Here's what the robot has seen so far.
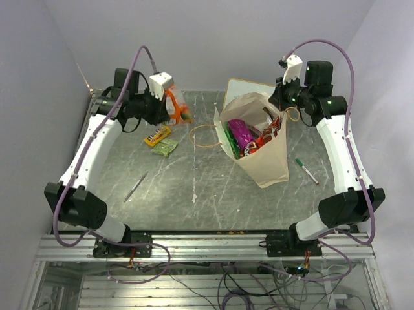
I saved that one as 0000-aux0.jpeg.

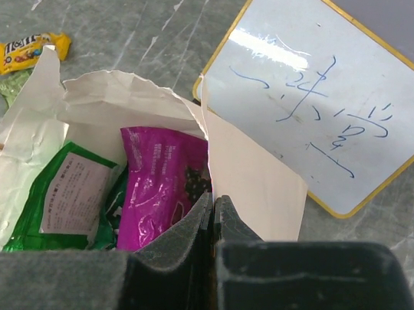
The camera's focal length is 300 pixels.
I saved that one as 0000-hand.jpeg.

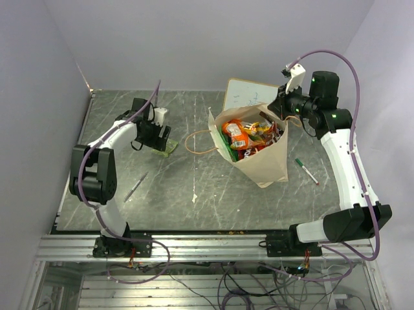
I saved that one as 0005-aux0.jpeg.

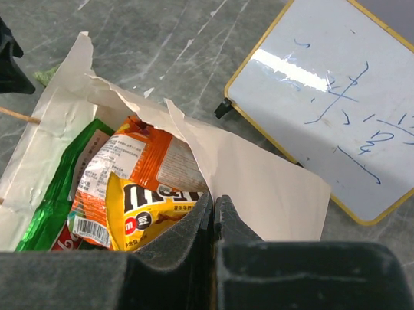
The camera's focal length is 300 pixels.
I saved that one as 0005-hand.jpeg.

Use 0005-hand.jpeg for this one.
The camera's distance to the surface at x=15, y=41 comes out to 50.7 cm.
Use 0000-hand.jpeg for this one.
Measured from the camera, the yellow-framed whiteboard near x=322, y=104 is 39.3 cm away.
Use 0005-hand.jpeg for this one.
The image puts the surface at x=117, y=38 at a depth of 56.8 cm.
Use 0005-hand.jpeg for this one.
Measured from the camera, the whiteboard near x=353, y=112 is 39.4 cm away.
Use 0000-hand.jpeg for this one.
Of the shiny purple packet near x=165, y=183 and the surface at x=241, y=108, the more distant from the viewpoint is the surface at x=241, y=108.
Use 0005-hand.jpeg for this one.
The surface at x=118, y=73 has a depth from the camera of 54.8 cm.
